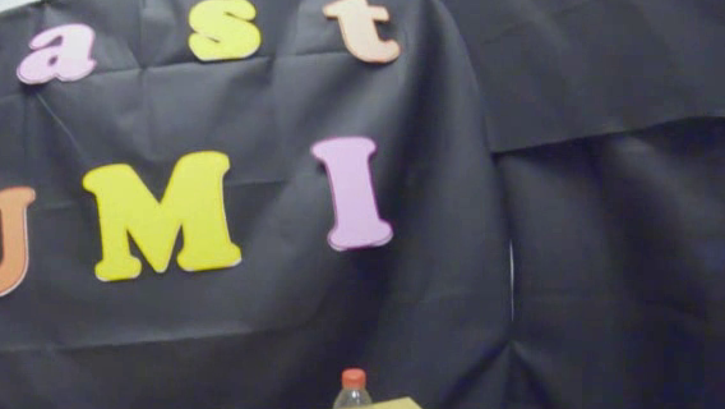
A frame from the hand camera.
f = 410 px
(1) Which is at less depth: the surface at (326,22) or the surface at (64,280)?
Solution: The surface at (64,280)
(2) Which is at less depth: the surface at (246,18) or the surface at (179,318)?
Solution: The surface at (179,318)
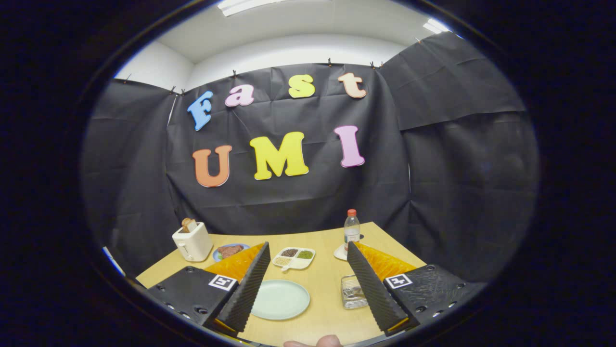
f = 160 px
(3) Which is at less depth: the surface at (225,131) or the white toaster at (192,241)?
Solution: The white toaster at (192,241)
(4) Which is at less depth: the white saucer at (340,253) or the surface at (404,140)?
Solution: The white saucer at (340,253)
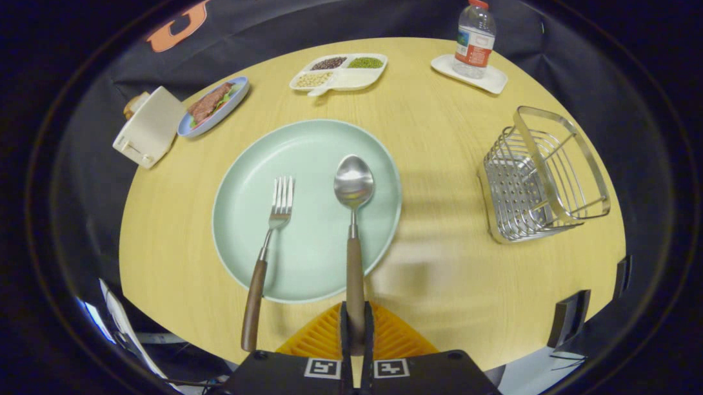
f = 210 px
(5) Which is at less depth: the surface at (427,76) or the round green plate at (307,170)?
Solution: The round green plate at (307,170)
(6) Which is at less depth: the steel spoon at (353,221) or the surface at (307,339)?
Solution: The surface at (307,339)
